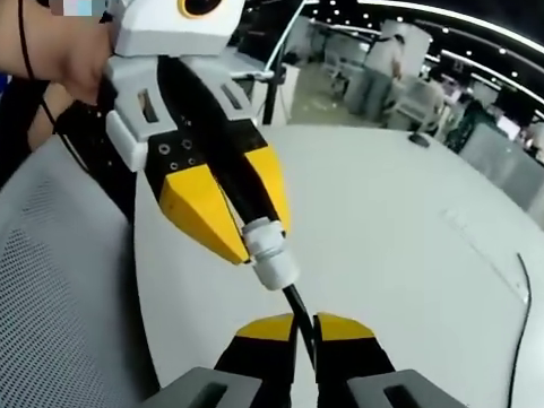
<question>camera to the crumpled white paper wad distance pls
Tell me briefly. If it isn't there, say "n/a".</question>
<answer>n/a</answer>
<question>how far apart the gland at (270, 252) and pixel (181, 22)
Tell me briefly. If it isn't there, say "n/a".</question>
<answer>It comes to 12.6cm.</answer>
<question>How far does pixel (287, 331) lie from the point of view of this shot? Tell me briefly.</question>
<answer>Pixel (287, 331) sits about 8.3cm away.</answer>
